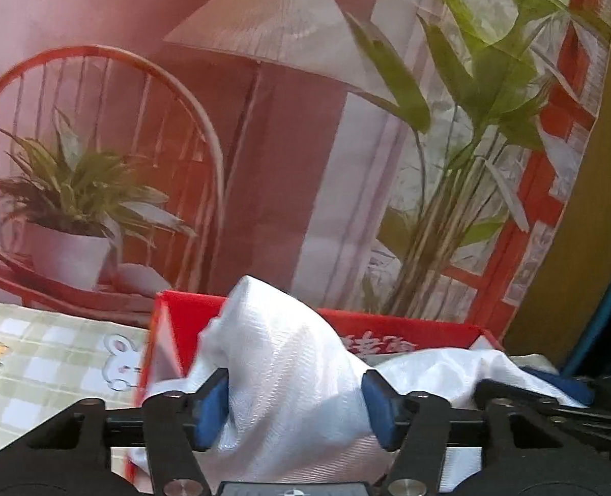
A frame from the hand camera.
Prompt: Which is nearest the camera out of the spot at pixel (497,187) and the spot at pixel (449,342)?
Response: The spot at pixel (449,342)

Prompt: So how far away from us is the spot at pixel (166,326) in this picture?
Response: 25.3 centimetres

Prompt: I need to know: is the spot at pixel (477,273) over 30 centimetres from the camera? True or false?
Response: True

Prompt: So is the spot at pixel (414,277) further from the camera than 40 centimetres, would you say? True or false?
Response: True

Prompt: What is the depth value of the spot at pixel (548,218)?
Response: 49.8 centimetres

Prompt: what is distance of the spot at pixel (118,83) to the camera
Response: 37.6 centimetres

